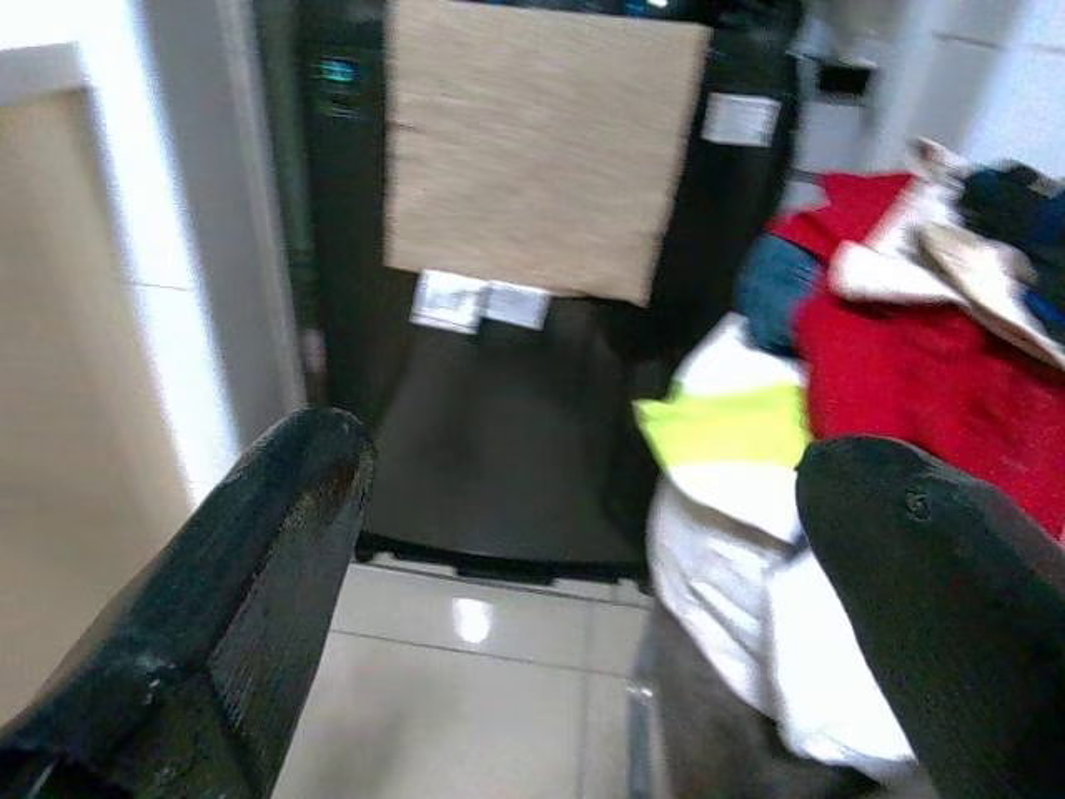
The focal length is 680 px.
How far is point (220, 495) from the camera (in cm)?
7.1
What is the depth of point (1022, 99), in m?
0.478
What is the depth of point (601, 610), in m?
1.015
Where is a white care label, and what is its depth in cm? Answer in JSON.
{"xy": [741, 120], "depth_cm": 65.6}
